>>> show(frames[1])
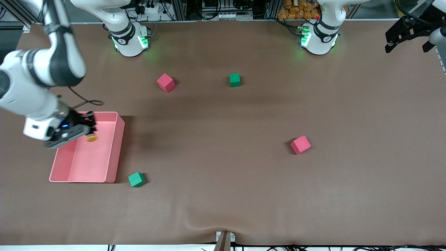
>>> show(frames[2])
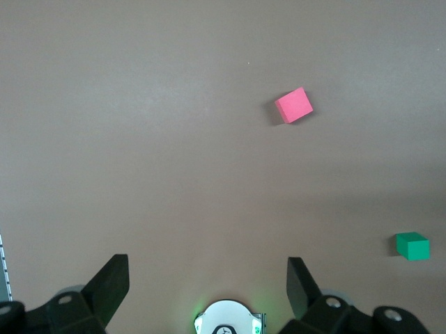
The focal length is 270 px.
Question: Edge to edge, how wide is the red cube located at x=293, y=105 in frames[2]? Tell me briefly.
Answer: Looks like 6.7cm.

